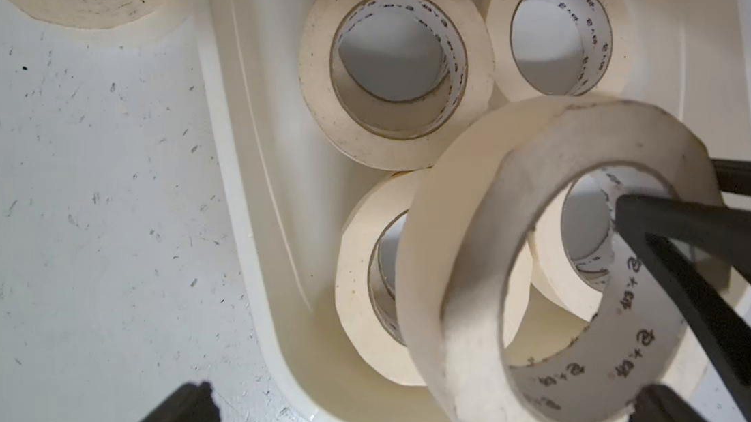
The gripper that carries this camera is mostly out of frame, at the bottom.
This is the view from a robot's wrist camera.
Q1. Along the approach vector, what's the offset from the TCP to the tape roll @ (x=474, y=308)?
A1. It's 3.5 centimeters.

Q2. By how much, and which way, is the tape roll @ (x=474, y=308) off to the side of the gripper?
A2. Close to 1.4 centimeters right.

